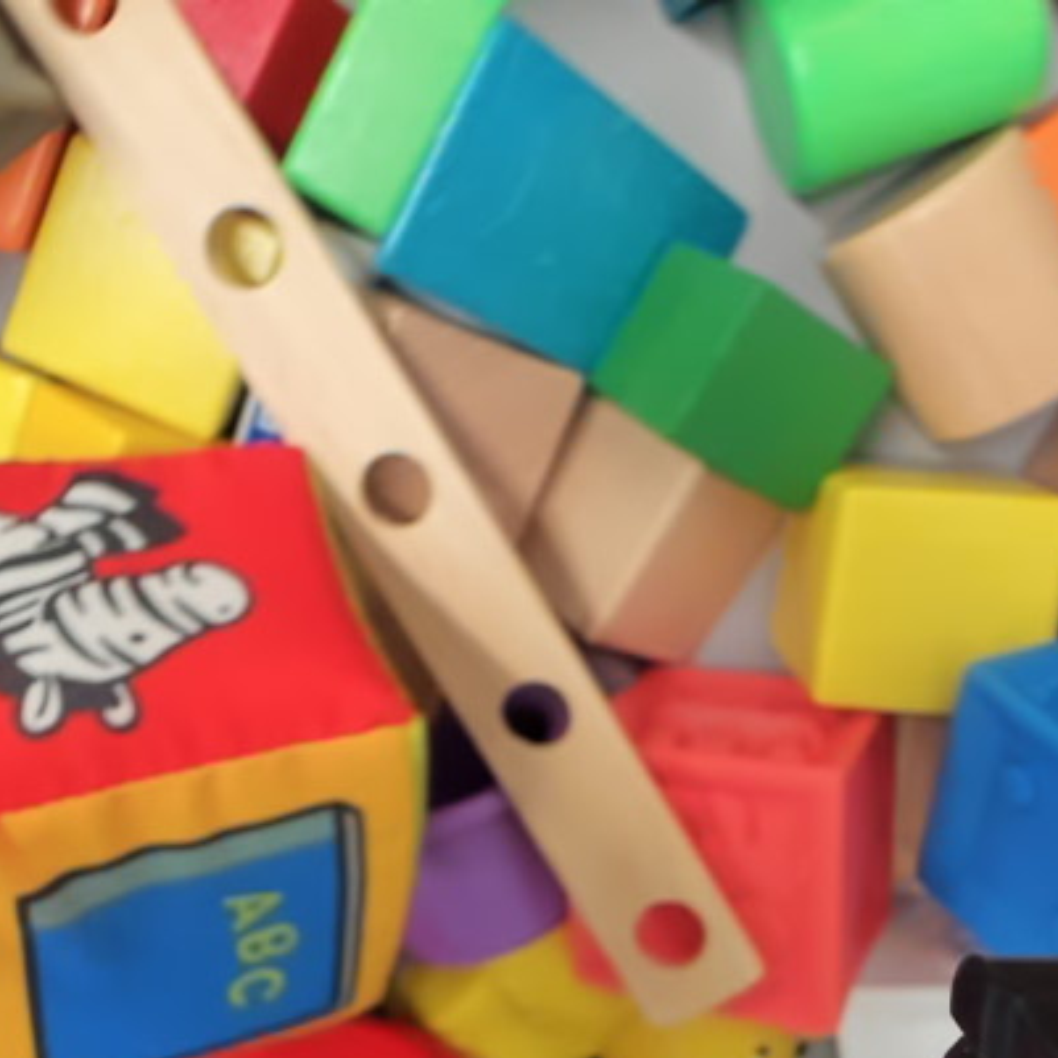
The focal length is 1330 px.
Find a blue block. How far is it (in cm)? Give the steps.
Pixel: (539, 222)
Edges: (512, 339), (625, 115)
Size in the image = √((625 - 512)² + (339 - 115)²) = 251 px
Physical size ≈ 4.5 cm
Distance = focal length × physical size / size in the image = 1330 × 4.5 / 251 = 23.8 cm
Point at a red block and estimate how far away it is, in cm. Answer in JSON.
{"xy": [779, 779], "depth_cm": 25.2}
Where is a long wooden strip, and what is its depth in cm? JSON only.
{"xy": [138, 85], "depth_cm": 23.8}
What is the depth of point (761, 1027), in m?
0.30
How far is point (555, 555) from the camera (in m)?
0.29
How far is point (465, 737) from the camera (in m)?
0.28
